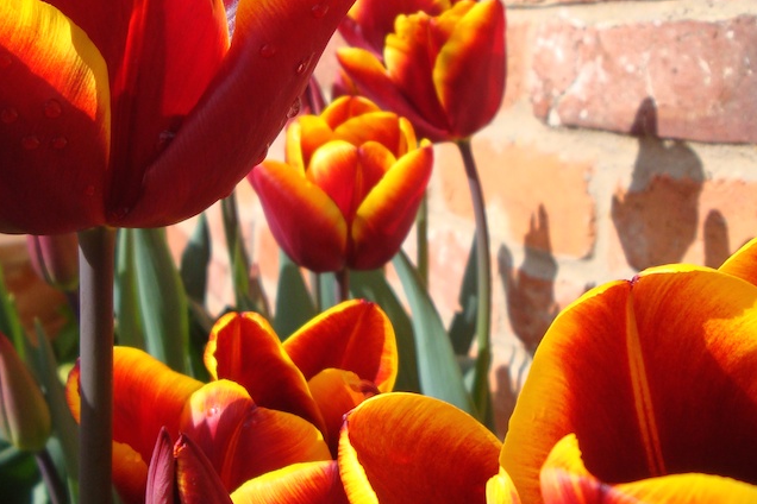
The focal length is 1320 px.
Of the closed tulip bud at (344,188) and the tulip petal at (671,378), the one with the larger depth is the closed tulip bud.
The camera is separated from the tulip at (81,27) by 8.6 inches.
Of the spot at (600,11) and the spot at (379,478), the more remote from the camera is the spot at (600,11).
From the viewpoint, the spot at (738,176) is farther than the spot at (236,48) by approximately 6.8 inches.
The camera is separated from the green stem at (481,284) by 16.9 inches.
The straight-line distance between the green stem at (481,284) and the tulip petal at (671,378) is 9.0 inches.
